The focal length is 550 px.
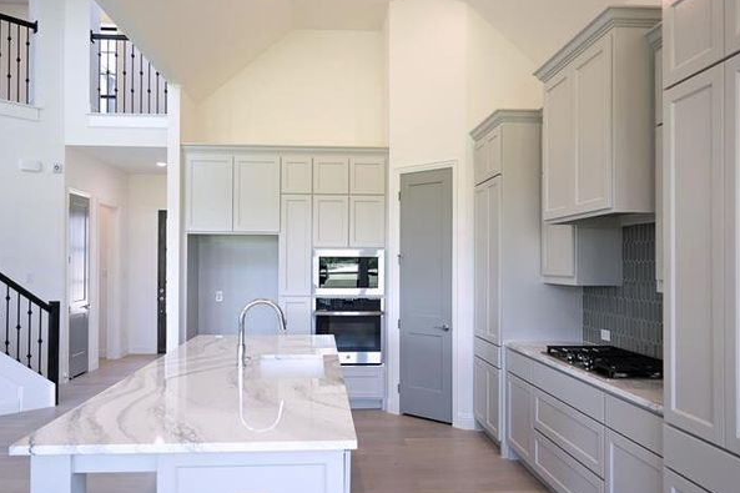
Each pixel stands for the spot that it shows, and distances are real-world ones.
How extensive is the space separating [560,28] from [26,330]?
6378 mm

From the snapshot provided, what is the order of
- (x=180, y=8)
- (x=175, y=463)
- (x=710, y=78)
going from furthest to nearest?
(x=180, y=8) > (x=710, y=78) > (x=175, y=463)

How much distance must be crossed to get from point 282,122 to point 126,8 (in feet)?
8.35

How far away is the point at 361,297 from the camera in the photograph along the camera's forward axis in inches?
217

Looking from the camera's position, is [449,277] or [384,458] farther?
[449,277]

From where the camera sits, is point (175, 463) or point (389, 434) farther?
point (389, 434)

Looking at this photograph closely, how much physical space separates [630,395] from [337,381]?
130cm

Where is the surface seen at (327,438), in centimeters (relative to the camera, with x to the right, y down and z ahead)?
(-13, 57, 164)

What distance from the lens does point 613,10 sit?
2844mm

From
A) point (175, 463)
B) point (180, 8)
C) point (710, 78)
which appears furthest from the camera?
point (180, 8)

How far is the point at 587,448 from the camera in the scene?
2868mm

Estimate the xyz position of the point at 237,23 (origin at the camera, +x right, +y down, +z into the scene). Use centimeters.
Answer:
(-122, -205, 513)

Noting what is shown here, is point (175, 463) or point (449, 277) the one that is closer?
point (175, 463)

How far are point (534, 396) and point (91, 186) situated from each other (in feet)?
20.4

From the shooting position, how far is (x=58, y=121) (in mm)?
6508

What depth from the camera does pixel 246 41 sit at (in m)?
5.63

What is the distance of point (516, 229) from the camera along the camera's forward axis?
13.7ft

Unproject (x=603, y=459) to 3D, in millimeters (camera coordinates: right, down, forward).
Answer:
(1134, 1041, 2697)

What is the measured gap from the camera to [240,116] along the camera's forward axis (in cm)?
617

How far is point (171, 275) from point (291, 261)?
1162mm

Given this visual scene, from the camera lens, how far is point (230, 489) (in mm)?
1635

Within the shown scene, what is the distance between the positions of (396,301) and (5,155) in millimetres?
4692

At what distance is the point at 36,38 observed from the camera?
6.51 meters
